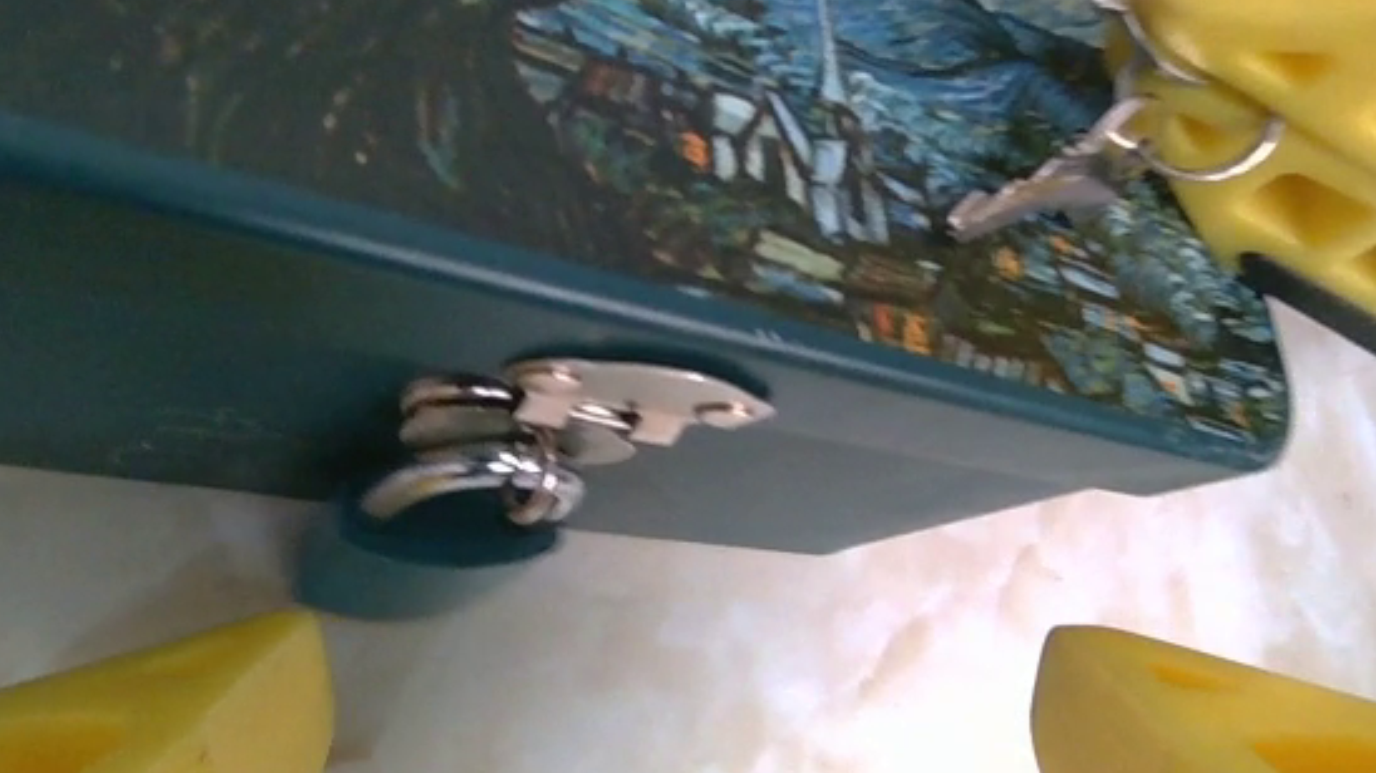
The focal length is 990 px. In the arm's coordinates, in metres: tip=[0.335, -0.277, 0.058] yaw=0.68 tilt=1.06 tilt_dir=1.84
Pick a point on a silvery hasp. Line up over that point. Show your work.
Silvery hasp: pixel (606, 407)
Spot straight below the gripper: (487, 705)
Error right in the picture ≈ -0.019 m (measured parallel to the ground, though from here the point appears right of the landing spot)
Error up in the picture ≈ 0.016 m
Picture right, in the arm's axes = (cos(yaw), sin(yaw)) = (cos(0.68), sin(0.68)) = (0.778, 0.629)
Picture up, in the arm's axes = (-sin(yaw), cos(yaw)) = (-0.629, 0.778)
Move = error right × picture right + error up × picture up = -0.019 × (0.778, 0.629) + 0.016 × (-0.629, 0.778) = (-0.025, 0.000) m
Target = tip + move = (0.335, -0.277) + (-0.025, 0.000) = (0.310, -0.277) m
Length of the move = √((-0.025)² + 0.000²) = 0.025 m
Lined up before moving (within 0.02 m)? 0.025 ≥ 0.02, so no
